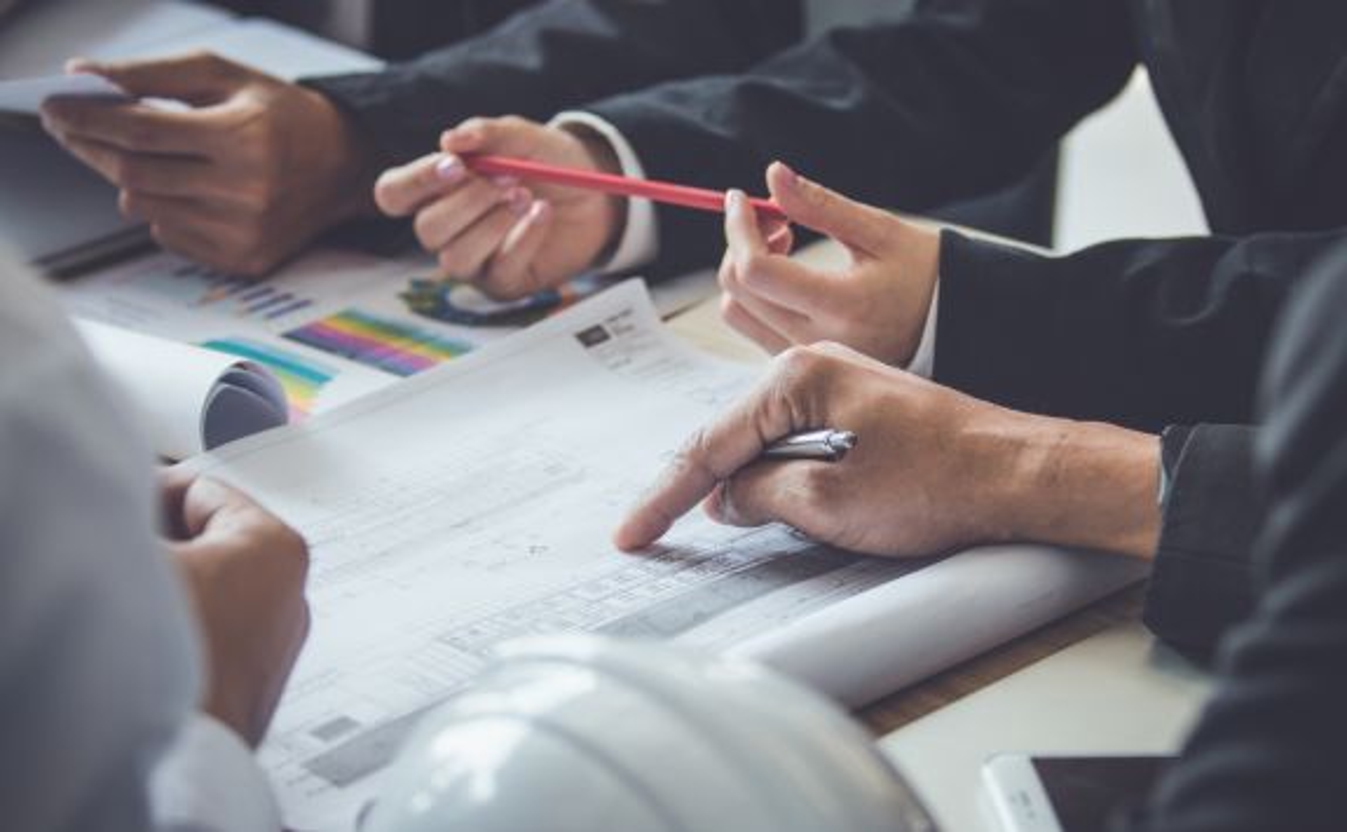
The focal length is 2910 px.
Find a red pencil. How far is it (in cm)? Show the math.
Position in the image: (614, 183)
Edges: (465, 160), (783, 212)
Size in the image = sqrt((783 - 465)^2 + (212 - 160)^2) = 322 px
Actual size: about 14.5 cm
Distance from the camera = focal length * actual size / size in the image = 2910 * 14.5 / 322 = 131.0 cm
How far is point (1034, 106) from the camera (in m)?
1.536
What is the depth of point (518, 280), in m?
1.400
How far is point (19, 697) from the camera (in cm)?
80.5
